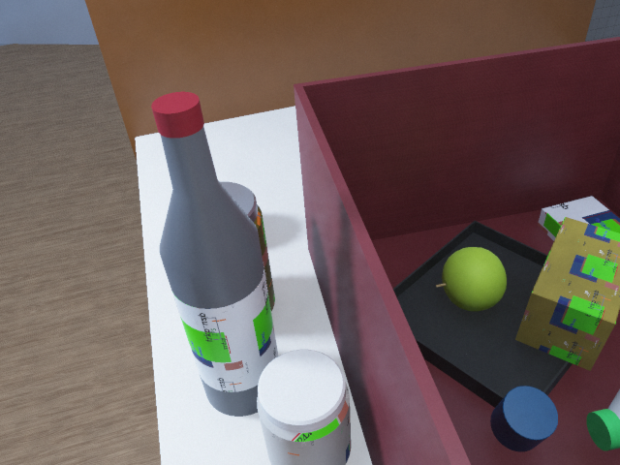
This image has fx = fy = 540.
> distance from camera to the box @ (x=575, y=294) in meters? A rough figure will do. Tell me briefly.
Looks like 0.47 m.
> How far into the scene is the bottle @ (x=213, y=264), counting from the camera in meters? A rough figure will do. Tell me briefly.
Maybe 0.38 m.
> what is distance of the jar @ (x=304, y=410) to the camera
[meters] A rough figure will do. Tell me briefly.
Around 0.40 m.
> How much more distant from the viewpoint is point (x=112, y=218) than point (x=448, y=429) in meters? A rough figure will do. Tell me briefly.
Something like 2.07 m.
